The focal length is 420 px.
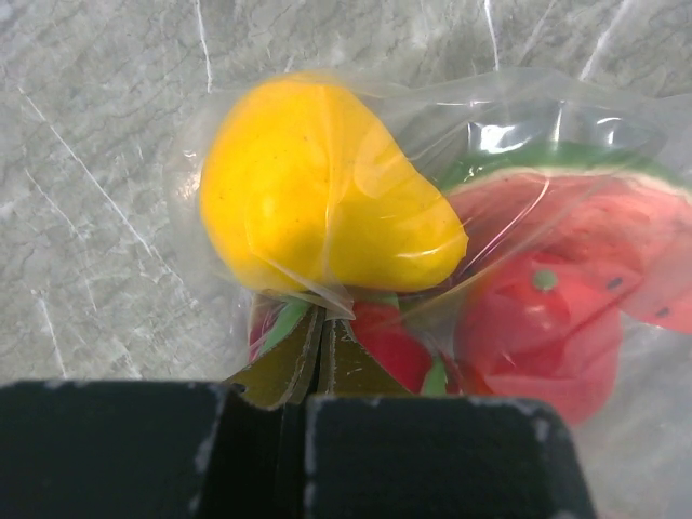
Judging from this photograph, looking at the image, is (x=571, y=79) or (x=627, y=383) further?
(x=627, y=383)

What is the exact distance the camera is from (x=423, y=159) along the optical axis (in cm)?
19.3

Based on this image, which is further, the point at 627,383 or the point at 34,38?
the point at 627,383

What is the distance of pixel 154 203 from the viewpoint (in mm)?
196

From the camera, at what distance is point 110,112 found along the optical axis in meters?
0.185

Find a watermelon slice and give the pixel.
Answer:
[562,217]

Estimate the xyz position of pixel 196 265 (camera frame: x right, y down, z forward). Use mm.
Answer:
(-71, 2, 204)

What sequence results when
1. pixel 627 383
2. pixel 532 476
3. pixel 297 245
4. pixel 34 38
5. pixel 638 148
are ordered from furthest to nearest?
pixel 627 383 > pixel 638 148 > pixel 34 38 > pixel 297 245 > pixel 532 476

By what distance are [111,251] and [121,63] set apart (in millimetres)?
84

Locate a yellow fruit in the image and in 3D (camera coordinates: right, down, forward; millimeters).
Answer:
(324,190), at (-6, -21, 127)

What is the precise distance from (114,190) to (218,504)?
191 mm

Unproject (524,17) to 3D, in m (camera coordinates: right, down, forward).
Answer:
(0.079, -0.107, 0.182)

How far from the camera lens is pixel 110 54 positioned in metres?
0.179

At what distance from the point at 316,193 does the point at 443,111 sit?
0.096 m

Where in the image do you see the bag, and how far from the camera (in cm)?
(520, 119), 19.3 cm

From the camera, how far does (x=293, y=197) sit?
12.5 cm

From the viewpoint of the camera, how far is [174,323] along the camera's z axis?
0.211 metres

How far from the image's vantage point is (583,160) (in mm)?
194

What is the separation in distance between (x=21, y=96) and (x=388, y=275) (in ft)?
0.583

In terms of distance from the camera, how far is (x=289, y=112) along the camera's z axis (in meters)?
0.130
